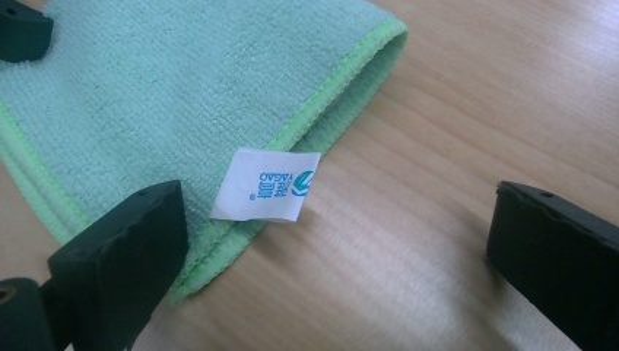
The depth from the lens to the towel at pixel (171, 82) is 96 millimeters.
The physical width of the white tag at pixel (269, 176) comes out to 23 millimeters.
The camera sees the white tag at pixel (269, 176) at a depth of 81 millimeters.
